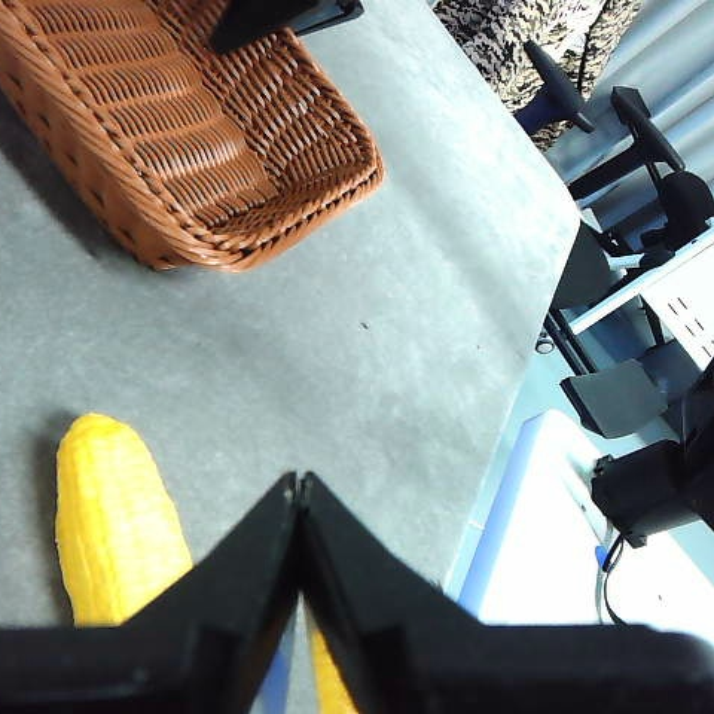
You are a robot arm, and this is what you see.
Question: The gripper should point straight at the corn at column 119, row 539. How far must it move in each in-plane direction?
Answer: 60 millimetres left, 64 millimetres down

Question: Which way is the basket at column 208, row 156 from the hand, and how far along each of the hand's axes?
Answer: 51 millimetres left, 44 millimetres up, 285 millimetres forward

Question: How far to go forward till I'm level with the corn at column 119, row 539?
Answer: 76 millimetres

